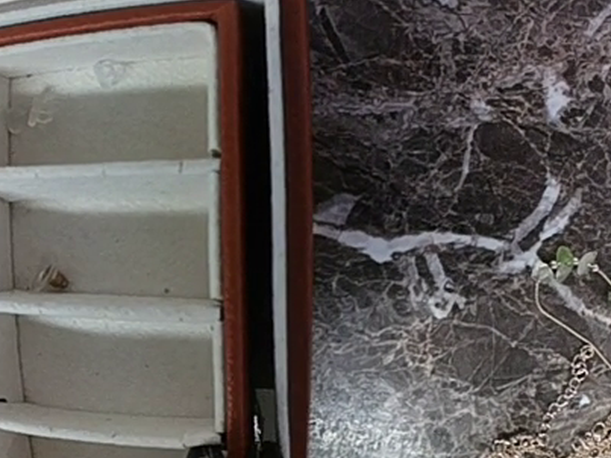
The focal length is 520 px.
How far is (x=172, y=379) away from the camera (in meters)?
0.092

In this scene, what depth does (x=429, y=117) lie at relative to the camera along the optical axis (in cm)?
14.2

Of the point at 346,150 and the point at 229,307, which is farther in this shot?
the point at 346,150

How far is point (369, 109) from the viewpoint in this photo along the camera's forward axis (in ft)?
0.467

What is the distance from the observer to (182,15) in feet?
0.263

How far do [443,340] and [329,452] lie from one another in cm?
5.2

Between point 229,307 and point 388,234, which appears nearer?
point 229,307

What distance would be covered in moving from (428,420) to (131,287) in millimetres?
109

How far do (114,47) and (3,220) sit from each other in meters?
0.043

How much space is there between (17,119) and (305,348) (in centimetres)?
7.2

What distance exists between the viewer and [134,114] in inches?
3.56

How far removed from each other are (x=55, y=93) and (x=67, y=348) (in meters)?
0.051

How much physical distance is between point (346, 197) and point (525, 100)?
0.061m

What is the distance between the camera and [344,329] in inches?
6.02

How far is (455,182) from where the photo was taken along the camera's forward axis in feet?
0.476

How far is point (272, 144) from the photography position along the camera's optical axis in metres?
0.083

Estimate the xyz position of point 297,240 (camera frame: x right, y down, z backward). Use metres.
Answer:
(-0.001, 0.002, -0.088)

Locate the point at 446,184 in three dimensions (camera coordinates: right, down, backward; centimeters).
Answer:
(4.1, -1.2, -14.5)

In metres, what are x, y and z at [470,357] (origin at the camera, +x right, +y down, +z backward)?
(0.052, 0.040, -0.154)

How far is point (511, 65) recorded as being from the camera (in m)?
0.139
